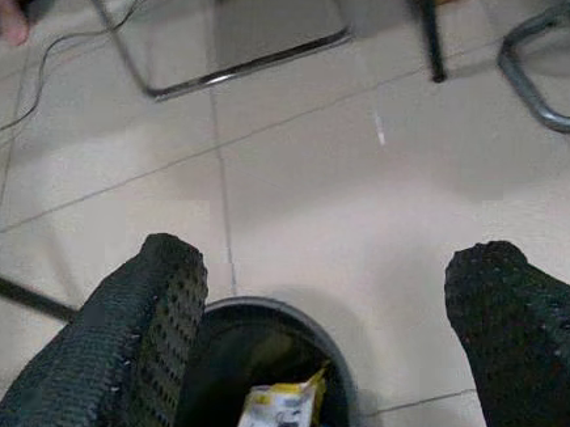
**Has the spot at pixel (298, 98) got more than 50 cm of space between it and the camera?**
yes

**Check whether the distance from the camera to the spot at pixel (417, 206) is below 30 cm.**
no

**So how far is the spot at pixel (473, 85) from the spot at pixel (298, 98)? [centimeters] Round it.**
30

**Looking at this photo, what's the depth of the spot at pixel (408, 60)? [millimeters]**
915

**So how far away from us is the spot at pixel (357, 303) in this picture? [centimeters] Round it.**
75

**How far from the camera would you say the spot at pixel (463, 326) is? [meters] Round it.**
0.10

